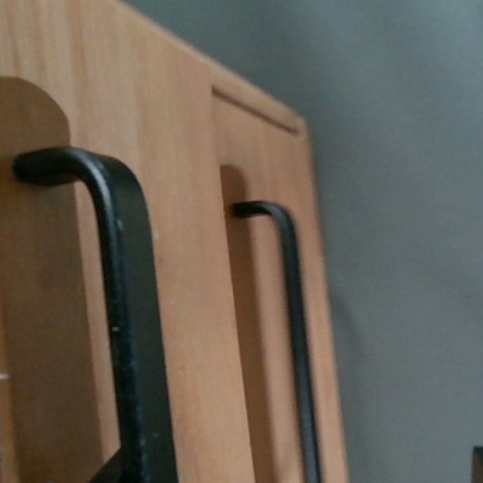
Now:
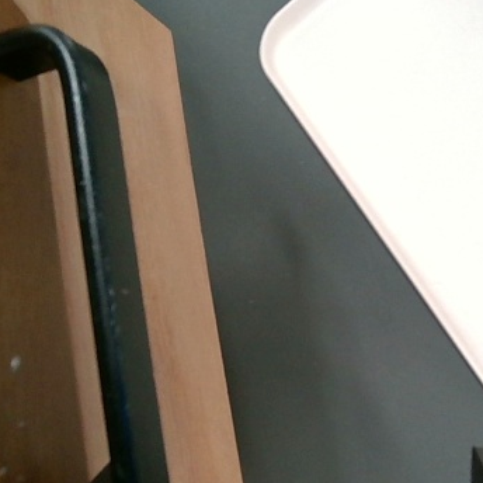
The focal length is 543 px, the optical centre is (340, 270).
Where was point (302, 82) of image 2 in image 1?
out of view
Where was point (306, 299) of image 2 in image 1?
out of view
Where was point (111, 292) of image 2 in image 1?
moved
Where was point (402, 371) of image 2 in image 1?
out of view
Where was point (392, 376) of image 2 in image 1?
out of view
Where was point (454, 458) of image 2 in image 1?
out of view
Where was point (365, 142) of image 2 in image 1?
out of view
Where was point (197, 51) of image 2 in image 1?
out of view
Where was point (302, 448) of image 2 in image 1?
out of view
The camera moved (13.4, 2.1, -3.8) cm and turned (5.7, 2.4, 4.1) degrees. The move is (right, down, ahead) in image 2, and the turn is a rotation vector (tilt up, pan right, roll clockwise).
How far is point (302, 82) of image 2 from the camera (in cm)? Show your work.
Match in image 1: out of view, so can't triangulate
Depth by eye ~ 40.6 cm
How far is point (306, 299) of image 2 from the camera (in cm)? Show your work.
Match in image 1: out of view, so can't triangulate
Depth by eye ~ 40.7 cm
